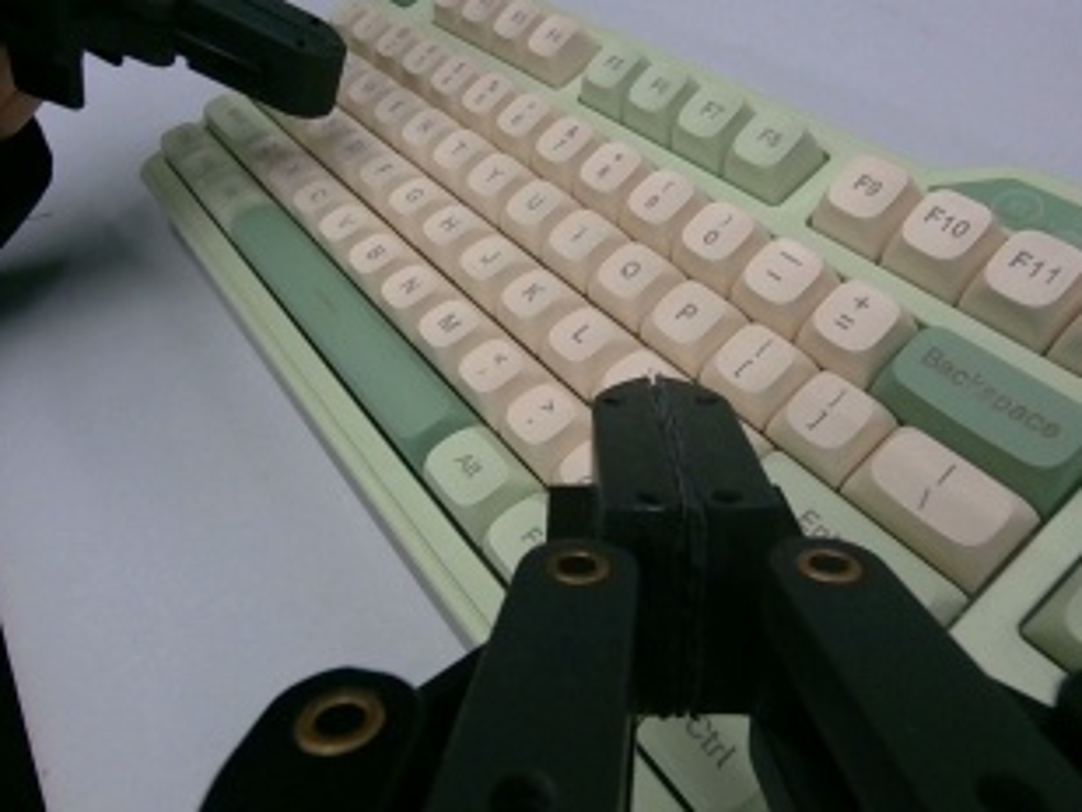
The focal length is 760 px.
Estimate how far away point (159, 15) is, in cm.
19.3
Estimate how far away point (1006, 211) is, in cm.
15.9
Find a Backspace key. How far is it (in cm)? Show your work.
Position in the image: (996, 421)
Opposite edges: (963, 457), (1019, 373)
Size in pixels = sqrt((1019 - 963)**2 + (457 - 373)**2) = 101 px
True size ~ 1.8 cm
Depth = focal length * true size / size in pixels = 760 * 1.8 / 101 = 13.5 cm
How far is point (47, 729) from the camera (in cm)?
17.7
